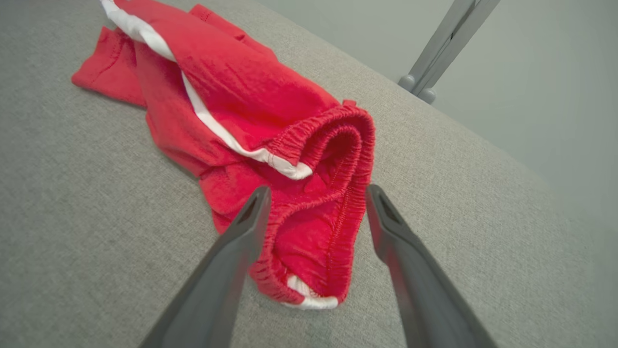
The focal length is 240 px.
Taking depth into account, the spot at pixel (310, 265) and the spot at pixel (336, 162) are 6.7 centimeters apart.
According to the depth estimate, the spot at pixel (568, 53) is 44.4 centimeters from the camera.
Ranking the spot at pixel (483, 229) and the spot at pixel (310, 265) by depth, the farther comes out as the spot at pixel (483, 229).
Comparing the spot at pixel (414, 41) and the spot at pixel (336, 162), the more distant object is the spot at pixel (414, 41).
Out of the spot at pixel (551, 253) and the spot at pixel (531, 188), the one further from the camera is the spot at pixel (531, 188).
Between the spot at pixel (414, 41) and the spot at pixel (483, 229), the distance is 54.2 centimeters.
